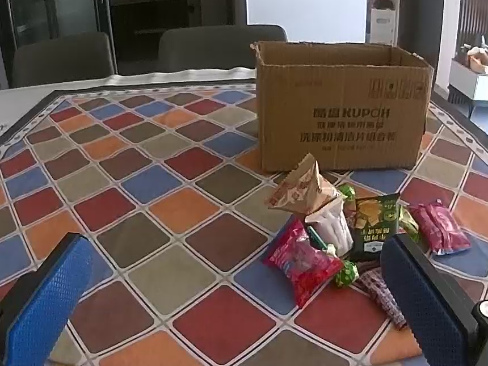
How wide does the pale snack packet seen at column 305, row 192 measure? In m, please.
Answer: That'd be about 0.053 m.
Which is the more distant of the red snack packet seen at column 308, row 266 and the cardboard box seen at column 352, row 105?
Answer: The cardboard box, by depth.
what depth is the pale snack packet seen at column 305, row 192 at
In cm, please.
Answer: About 32.4 cm from the camera.
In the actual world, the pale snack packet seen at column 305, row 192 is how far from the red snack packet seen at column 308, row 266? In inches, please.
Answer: 2.8 in or so.
